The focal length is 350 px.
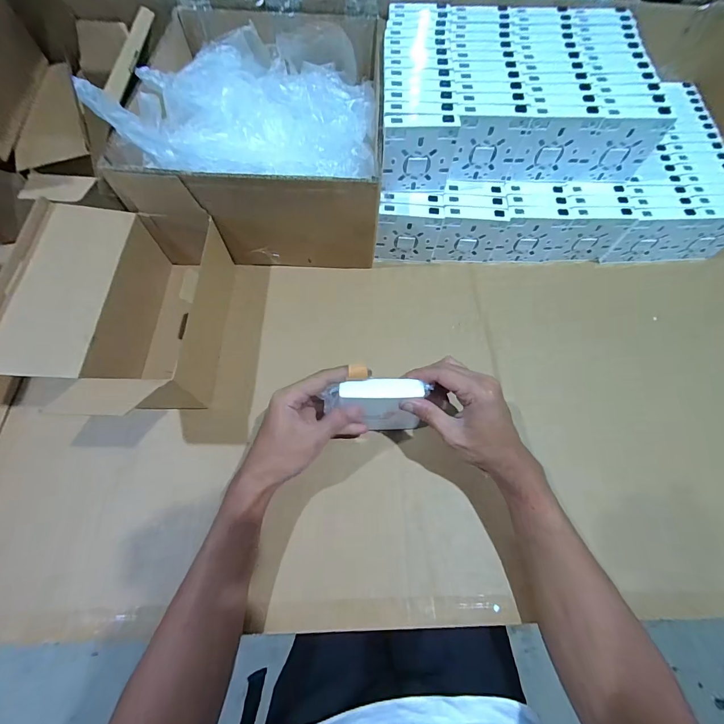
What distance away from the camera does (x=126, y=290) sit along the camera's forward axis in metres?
0.402

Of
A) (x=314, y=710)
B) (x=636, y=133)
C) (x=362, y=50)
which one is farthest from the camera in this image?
(x=362, y=50)

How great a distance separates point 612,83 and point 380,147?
0.999 ft

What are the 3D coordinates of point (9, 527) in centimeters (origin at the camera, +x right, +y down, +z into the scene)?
(-36.9, 17.3, 36.8)

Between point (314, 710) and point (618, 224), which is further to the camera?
point (618, 224)

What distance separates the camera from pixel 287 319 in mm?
462

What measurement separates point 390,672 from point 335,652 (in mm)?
64

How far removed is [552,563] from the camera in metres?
0.317

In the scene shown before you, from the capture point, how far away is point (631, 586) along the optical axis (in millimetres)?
361

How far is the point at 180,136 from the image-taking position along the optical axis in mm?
438

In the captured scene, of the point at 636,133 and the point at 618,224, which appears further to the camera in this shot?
the point at 618,224

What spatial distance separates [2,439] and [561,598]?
60.6 centimetres

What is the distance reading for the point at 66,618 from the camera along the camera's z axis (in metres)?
0.330

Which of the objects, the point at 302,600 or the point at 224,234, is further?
the point at 224,234

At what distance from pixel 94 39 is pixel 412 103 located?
50.2 centimetres

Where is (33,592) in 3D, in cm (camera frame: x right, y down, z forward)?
(-31.9, 22.4, 34.1)

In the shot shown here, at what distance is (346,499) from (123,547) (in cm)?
23.5

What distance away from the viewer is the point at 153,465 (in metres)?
0.399

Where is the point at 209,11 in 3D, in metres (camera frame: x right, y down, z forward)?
(-0.215, -0.497, 0.499)

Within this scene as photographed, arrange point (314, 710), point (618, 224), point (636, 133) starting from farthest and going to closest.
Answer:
point (618, 224) → point (636, 133) → point (314, 710)

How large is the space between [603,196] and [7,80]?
816 mm

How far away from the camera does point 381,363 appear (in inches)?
18.16

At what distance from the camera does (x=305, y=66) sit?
1.675ft
